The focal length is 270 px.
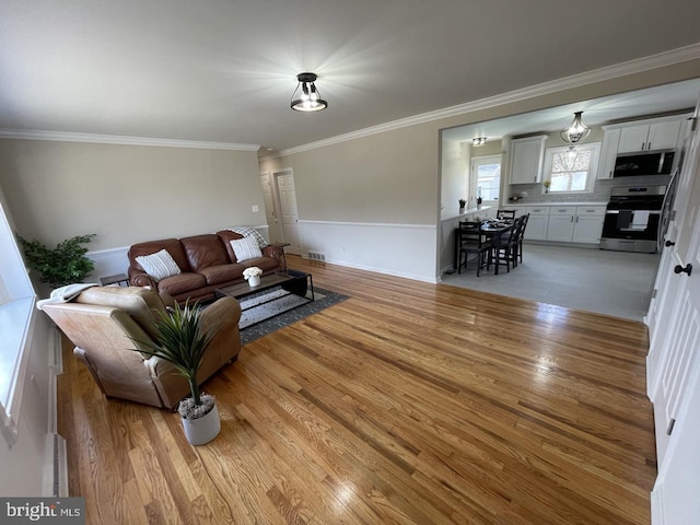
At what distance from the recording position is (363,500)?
133 centimetres

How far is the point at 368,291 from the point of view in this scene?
13.3 feet

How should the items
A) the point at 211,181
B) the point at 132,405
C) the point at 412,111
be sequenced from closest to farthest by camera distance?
the point at 132,405 → the point at 412,111 → the point at 211,181

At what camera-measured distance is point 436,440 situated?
64.1 inches

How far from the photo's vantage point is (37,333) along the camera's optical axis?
231cm

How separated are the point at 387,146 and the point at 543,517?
14.3ft

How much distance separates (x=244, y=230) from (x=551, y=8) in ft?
14.9

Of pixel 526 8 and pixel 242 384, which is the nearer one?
pixel 526 8

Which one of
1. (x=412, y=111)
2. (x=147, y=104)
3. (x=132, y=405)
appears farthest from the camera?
(x=412, y=111)

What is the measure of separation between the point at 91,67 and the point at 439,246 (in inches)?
162

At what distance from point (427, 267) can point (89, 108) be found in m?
4.48

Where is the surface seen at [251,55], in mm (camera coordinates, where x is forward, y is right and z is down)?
(1963, -720, -1508)

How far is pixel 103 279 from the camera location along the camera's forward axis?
354 cm

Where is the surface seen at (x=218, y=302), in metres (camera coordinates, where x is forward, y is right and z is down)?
(2.23, -1.09, 0.33)

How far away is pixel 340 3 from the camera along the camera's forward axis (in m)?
1.48

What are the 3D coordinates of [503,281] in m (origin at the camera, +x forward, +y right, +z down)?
(4.09, 2.33, 0.29)

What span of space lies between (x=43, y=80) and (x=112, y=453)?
275cm

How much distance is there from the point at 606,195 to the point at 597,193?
15 centimetres

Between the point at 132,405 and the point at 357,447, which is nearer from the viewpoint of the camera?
the point at 357,447

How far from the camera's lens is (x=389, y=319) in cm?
313

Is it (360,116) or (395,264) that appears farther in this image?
(395,264)

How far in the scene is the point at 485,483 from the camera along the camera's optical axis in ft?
4.52

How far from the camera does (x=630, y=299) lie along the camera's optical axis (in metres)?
3.28
